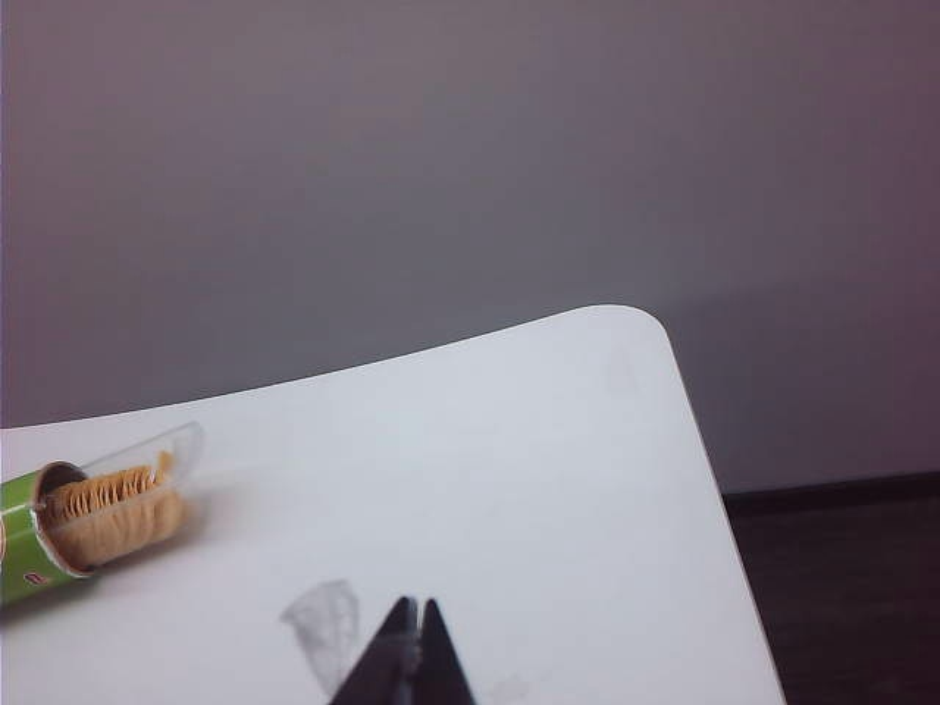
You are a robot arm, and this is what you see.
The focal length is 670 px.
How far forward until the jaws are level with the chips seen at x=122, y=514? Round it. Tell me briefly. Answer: Around 0.20 m to go.
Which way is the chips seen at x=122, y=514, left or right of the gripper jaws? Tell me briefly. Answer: That's left.
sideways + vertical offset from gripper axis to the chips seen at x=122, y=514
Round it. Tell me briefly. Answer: Shift 0.19 m to the left and 0.19 m down.
